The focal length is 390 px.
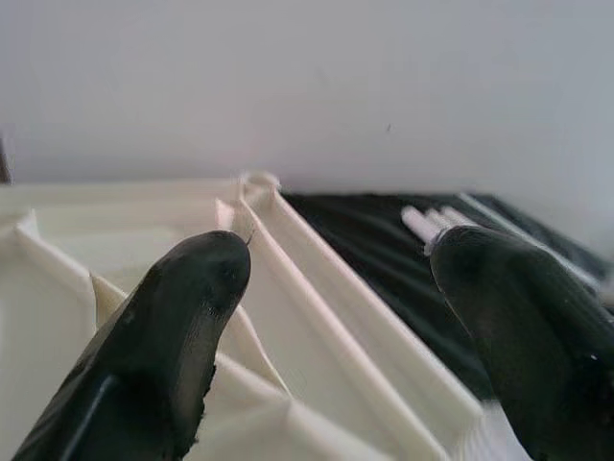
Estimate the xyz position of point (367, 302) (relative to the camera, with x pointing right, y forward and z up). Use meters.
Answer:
(0.052, 0.353, -0.066)

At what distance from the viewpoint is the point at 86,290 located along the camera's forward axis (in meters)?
0.30

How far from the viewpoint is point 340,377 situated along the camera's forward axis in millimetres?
281

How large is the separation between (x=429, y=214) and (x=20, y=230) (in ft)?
1.80

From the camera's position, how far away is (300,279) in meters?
0.37

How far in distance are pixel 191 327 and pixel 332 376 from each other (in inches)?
9.25

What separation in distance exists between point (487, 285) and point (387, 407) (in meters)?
0.21

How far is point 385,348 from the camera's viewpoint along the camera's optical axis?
307mm

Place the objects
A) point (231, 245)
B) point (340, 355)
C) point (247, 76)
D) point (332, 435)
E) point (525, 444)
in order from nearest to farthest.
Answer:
point (525, 444)
point (231, 245)
point (332, 435)
point (340, 355)
point (247, 76)

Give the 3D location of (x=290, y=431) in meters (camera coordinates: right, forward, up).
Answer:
(-0.012, 0.228, -0.119)

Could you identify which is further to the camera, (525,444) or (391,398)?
(391,398)

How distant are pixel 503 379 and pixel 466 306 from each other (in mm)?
18

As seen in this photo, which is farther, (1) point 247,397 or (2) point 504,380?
(1) point 247,397

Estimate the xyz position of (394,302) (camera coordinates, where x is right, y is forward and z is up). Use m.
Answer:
(0.086, 0.395, -0.074)

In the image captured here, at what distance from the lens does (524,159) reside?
2.718 feet

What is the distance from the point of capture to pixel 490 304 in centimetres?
7.6

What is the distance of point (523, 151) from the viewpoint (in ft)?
2.68

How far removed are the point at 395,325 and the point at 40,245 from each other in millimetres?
311

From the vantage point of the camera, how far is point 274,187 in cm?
53.7

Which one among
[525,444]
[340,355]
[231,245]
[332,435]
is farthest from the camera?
[340,355]

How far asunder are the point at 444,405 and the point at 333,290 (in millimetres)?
138

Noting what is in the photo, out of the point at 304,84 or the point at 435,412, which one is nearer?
the point at 435,412

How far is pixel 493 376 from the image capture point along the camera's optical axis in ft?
0.25
